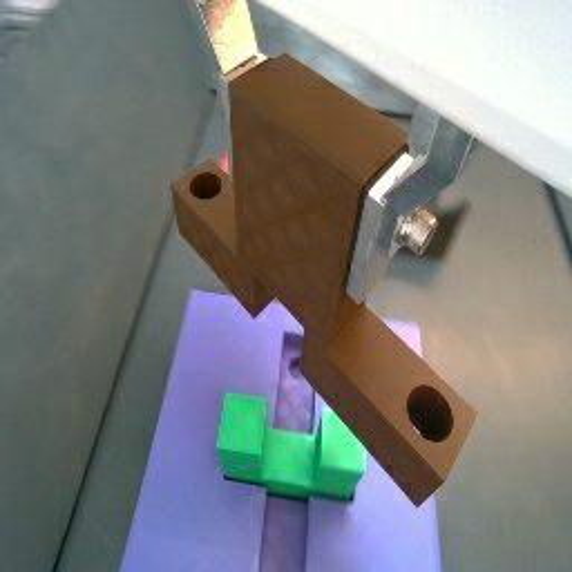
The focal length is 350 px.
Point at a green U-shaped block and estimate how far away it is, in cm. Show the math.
Pixel: (331, 461)
Edges: (219, 437), (364, 463)
Apparent size = √((364 - 219)² + (463 - 437)²) = 147 px
Physical size ≈ 9.8 cm
Depth = focal length × physical size / apparent size = 350 × 9.8 / 147 = 23.3 cm
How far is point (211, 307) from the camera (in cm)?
34.8
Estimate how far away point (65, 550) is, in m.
0.299
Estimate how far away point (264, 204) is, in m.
0.153
